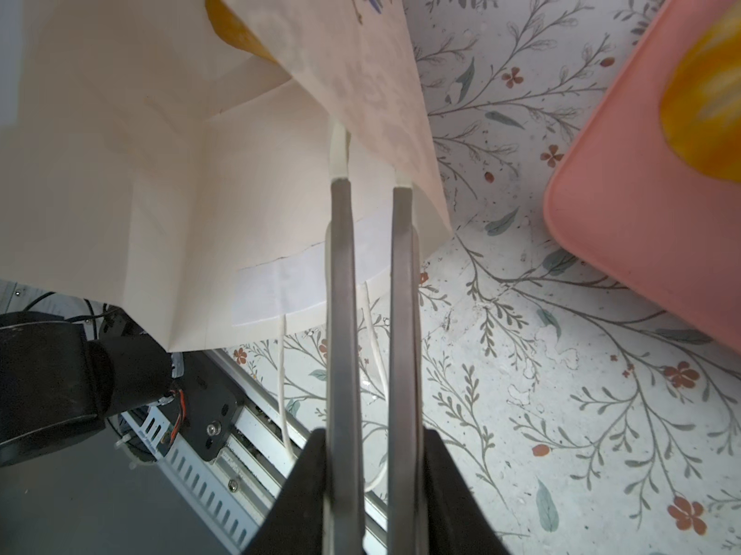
(1) How much space is there between your fingertips and the pink tray located at (714, 247)? Answer in a sentence.
Solution: The pink tray located at (714, 247) is 22 cm away.
